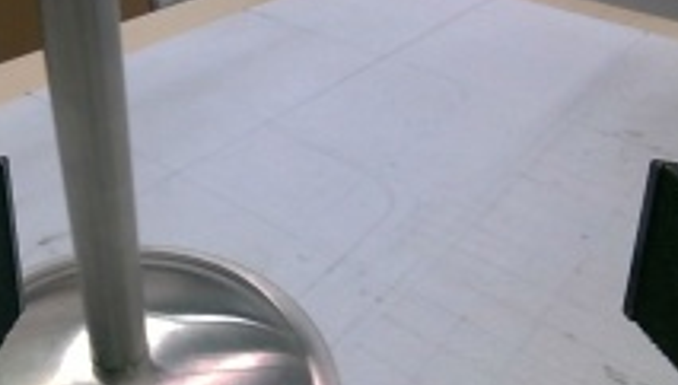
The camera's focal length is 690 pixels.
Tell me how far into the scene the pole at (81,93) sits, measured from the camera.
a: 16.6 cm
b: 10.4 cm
a
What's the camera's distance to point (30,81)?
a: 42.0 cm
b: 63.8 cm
a
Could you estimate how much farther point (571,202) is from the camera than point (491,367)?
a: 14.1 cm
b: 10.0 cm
b
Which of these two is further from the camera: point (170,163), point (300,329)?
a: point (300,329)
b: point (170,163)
b
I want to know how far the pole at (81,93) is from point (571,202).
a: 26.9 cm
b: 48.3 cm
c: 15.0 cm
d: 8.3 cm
a
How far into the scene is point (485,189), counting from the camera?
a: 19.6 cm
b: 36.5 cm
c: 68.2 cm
b
